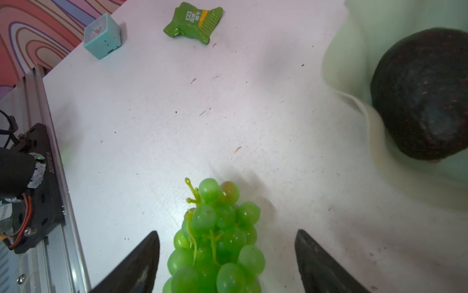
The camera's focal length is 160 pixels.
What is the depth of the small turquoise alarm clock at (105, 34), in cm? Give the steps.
Physical size ≈ 7.5 cm
Edge pixels: (86, 49), (118, 25)
Size in pixels = √((118 - 86)² + (49 - 25)²) = 40 px
Distance = focal length · physical size / size in pixels = 160 · 7.5 / 40 = 30.0 cm
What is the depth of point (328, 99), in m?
0.174
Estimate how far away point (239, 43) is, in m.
0.237
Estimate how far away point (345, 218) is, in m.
0.136
